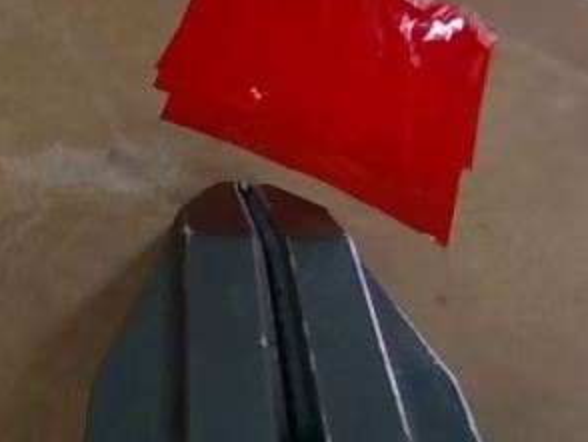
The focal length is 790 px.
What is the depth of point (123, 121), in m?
0.102
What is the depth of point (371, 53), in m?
0.118
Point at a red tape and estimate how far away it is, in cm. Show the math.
Location: (307, 57)
Opposite edges: (193, 1), (474, 127)
Size in the image = √((474 - 193)² + (127 - 1)²) = 308 px
True size ≈ 4.6 cm
Distance from the camera = focal length · true size / size in the image = 790 · 4.6 / 308 = 11.8 cm
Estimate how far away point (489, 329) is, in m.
0.105
